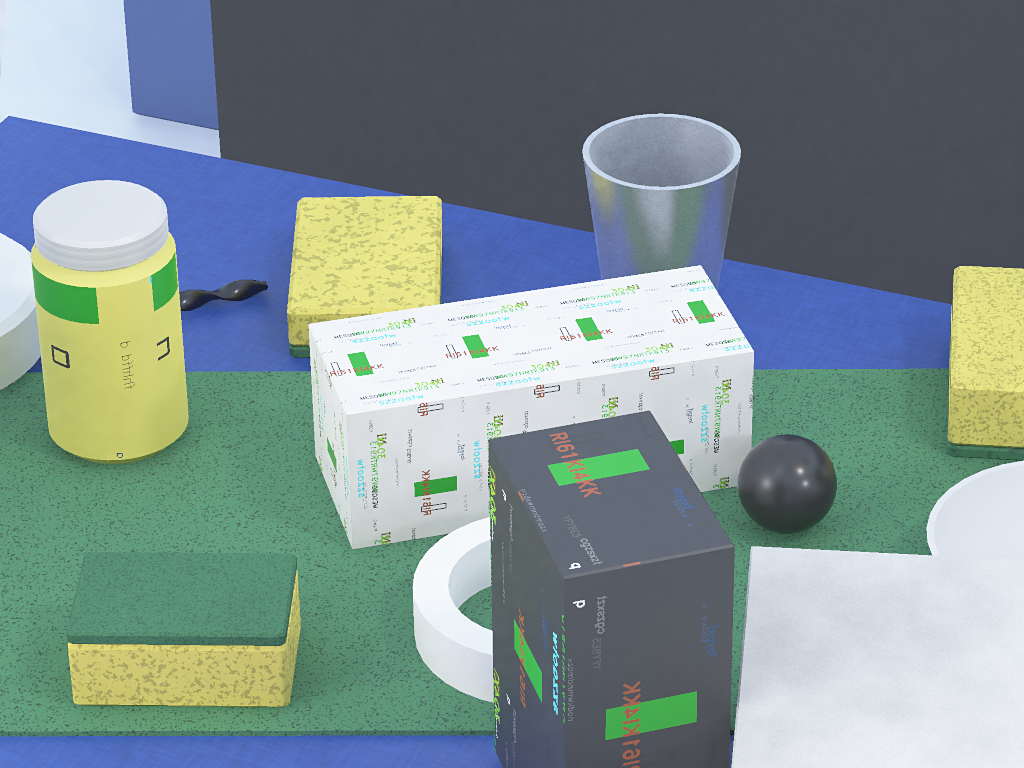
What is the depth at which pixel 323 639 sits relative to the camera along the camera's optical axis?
4.710ft

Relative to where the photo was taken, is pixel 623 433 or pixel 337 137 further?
pixel 337 137

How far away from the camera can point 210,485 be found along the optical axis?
1.532 meters

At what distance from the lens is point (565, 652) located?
123.4cm

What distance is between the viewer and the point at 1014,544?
1476 mm

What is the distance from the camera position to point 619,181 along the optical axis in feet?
5.204

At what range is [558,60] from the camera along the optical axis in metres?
1.977

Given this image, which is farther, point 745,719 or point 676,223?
point 676,223

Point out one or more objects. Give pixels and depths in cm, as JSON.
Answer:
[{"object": "sponge", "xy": [184, 629], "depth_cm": 138.0}, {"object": "cup", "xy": [660, 193], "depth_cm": 158.0}]

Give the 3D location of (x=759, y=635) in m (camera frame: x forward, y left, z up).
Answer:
(1.307, -0.093, -0.095)

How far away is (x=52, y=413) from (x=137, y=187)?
0.109 meters

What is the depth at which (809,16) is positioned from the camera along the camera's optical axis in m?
1.897

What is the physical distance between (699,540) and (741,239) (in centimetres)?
77.1

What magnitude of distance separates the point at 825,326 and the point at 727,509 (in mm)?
164

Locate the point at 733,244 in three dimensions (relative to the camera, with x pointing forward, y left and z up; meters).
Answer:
(1.994, -0.127, 0.080)

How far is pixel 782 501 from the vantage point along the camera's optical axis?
4.819 feet

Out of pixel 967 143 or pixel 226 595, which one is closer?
pixel 226 595

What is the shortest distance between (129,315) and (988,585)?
0.402 metres
